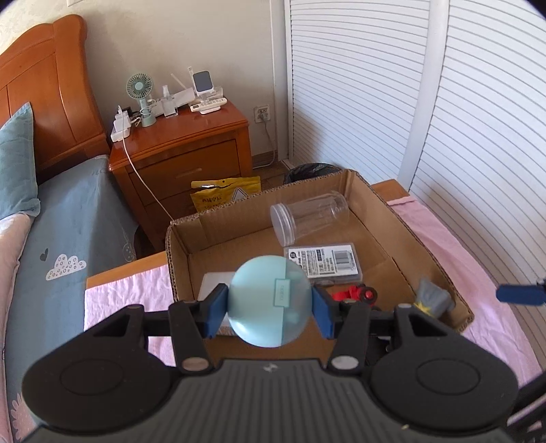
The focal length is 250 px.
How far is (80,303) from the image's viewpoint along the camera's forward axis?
1.258ft

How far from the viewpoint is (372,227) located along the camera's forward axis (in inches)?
12.60

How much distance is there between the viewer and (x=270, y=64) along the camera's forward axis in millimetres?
1022

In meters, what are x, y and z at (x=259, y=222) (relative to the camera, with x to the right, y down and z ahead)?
(-0.013, -0.009, 0.331)

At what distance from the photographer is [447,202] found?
0.50 meters

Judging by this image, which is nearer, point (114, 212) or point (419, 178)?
point (419, 178)

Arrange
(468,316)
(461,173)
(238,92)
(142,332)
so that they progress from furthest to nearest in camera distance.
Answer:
(238,92), (461,173), (468,316), (142,332)

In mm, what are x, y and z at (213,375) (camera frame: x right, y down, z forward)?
(-14, 36, 55)

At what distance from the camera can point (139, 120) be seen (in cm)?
79.2

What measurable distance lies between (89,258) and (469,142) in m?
0.86

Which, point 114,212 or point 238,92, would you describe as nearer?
point 114,212

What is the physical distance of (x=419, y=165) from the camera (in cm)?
55.1

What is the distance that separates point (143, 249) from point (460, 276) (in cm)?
104.5

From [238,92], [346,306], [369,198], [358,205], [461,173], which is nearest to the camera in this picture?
[346,306]

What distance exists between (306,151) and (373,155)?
1.604 feet

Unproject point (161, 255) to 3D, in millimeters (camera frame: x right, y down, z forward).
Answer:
(-155, 38, 344)

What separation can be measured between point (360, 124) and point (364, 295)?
0.70 meters

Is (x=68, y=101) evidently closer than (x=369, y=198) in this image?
No

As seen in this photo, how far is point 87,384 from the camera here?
0.04 meters

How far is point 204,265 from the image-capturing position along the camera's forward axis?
12.26 inches

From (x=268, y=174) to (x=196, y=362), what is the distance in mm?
1360

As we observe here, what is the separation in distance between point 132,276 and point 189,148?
1.796 ft

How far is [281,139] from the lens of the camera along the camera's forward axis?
132.7cm
